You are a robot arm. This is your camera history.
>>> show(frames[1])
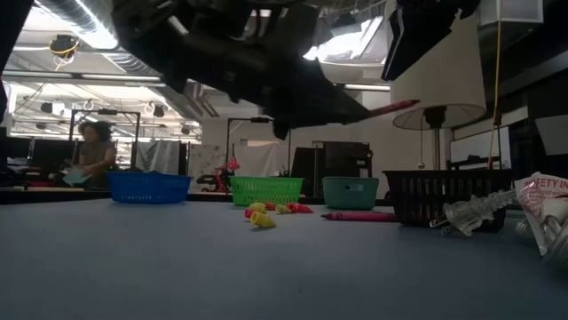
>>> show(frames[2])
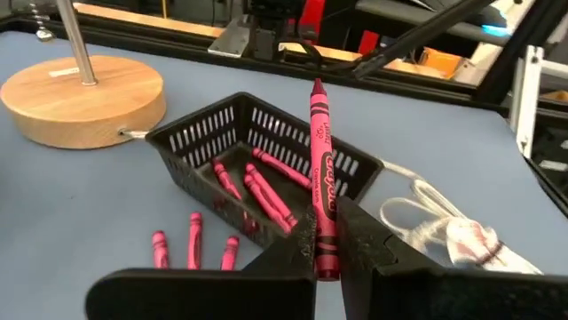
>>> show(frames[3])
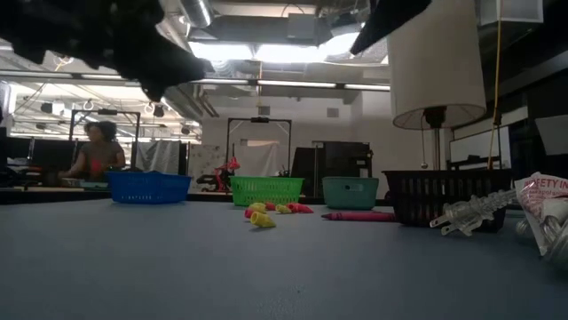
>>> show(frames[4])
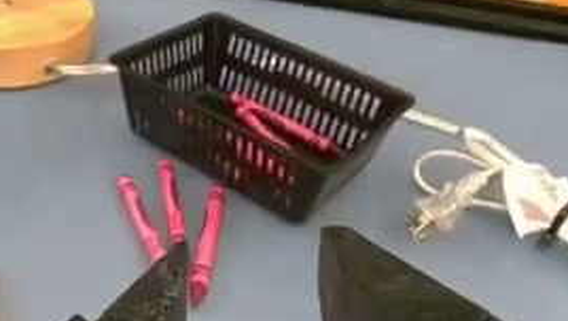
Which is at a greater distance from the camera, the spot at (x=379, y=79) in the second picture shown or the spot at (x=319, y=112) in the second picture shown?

the spot at (x=379, y=79) in the second picture shown

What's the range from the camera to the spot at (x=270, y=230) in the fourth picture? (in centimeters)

roughly 38.4 centimetres

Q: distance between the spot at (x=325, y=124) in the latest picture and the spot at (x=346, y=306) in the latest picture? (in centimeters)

roughly 38.8 centimetres

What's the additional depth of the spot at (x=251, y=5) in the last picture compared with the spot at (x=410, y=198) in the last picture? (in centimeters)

roughly 18.6 centimetres

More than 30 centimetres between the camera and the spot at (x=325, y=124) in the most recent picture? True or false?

true

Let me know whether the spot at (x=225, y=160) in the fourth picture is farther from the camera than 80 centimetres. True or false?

false

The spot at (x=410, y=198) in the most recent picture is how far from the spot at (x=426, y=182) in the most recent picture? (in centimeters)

roughly 2.5 centimetres

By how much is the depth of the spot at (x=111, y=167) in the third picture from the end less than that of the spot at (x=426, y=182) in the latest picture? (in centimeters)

20.1 centimetres

